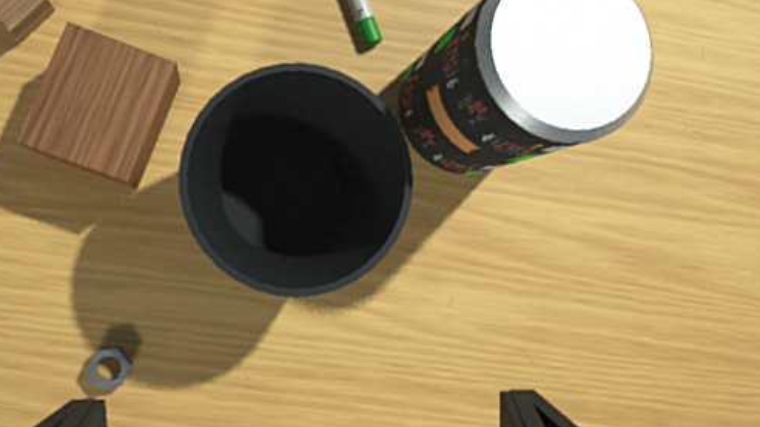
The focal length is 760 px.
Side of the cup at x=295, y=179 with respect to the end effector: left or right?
The cup at x=295, y=179? left.
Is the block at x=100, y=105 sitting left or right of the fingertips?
Left, that's it.
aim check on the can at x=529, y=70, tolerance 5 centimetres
No
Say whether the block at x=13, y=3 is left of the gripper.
Yes
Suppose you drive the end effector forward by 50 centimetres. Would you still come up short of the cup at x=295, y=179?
No
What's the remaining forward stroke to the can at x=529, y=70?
5.0 inches more.
